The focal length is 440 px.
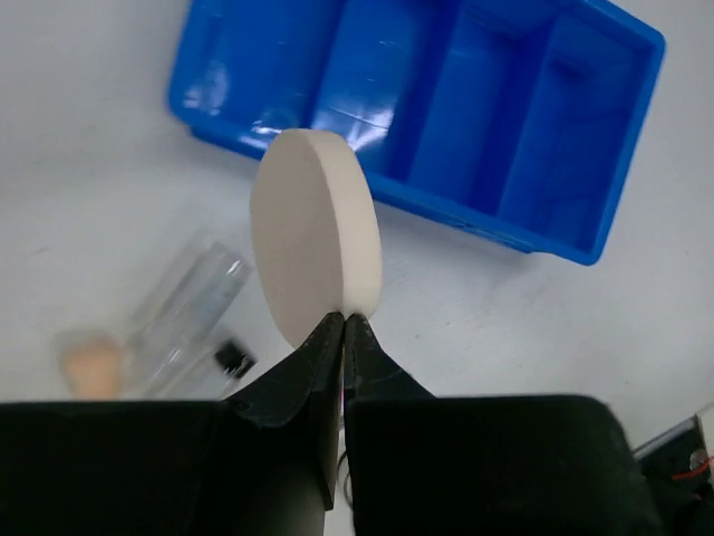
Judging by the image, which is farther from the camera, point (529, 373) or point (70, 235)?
point (529, 373)

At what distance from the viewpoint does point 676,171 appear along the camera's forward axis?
0.475 metres

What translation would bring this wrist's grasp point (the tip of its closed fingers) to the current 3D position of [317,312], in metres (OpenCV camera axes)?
(-0.009, -0.003, 0.002)

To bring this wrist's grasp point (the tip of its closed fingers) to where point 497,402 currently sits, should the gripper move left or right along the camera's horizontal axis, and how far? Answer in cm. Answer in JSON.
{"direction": "right", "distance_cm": 1.6}

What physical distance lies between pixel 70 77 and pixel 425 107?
0.879ft

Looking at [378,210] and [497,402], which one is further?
[378,210]

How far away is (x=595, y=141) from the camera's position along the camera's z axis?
0.384 meters

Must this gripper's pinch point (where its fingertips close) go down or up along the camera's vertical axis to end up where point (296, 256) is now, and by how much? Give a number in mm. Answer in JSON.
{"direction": "up", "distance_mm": 23}

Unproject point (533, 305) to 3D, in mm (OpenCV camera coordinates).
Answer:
(177, 32, 444)

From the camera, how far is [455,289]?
1.372 ft

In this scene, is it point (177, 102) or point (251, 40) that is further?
point (251, 40)

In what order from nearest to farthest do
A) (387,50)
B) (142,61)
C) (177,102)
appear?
(177,102) < (142,61) < (387,50)

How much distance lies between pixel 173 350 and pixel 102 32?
0.782ft

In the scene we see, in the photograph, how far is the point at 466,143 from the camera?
15.60 inches

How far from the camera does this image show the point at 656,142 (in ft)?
1.518

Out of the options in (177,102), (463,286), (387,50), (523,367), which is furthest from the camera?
(523,367)

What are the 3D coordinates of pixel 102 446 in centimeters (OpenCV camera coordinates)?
(-1.9, 1.2, 3.1)

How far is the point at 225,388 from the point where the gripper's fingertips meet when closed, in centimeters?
23.3

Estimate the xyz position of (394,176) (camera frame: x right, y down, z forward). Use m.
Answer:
(0.029, -0.083, 0.375)

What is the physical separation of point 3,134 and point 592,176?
0.460m

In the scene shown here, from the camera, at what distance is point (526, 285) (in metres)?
0.439

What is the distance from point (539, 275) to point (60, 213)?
42.5 cm

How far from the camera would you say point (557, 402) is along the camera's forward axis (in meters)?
0.033

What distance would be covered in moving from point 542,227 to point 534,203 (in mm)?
25

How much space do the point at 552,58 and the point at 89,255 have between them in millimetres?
436

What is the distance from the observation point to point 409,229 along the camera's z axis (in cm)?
39.9

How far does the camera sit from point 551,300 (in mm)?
450
